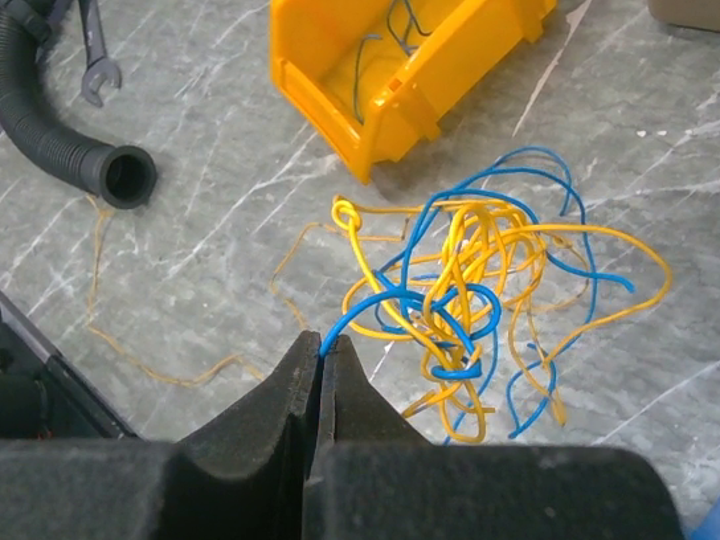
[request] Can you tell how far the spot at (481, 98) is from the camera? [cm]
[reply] approximately 38.6 cm
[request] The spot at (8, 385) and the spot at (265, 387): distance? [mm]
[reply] approximately 455 mm
